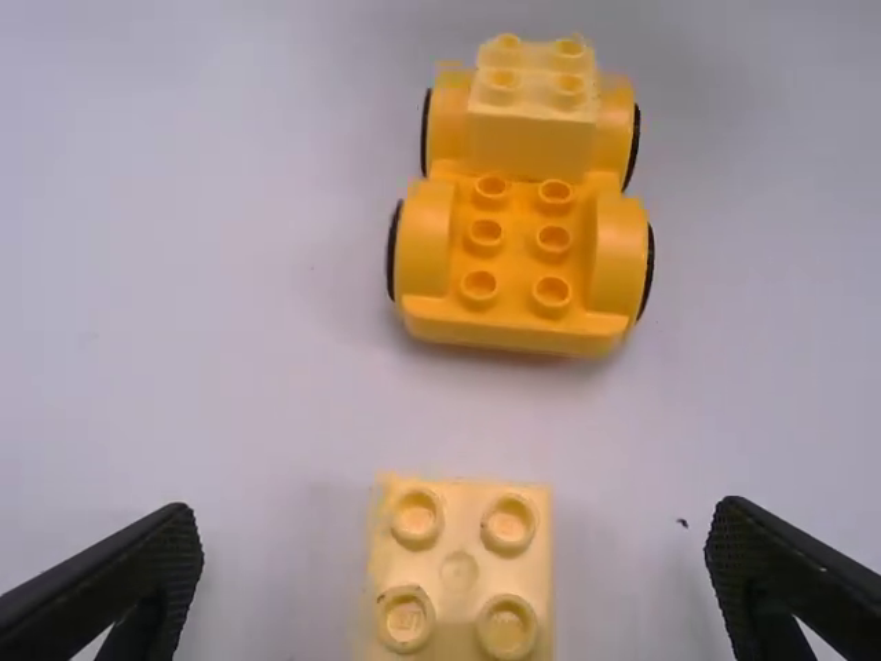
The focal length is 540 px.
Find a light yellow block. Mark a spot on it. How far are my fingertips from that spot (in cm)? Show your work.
Where the fingertips would meet: pixel (455, 530), depth ≈ 9.5 cm
Light yellow block: pixel (460, 591), depth ≈ 8.9 cm
Ahead = object depth - fingertip depth = 8.9 - 9.5 = -0.6 cm
Right of the fingertips ≈ 0.1 cm
Down from the fingertips ≈ 0.8 cm
Total distance = √(ahead² + right² + down²) = √((-0.6)² + 0.1² + 0.8²) = 1.0 cm
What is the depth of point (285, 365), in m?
0.135
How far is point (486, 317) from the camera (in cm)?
11.9
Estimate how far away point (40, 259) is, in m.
0.155
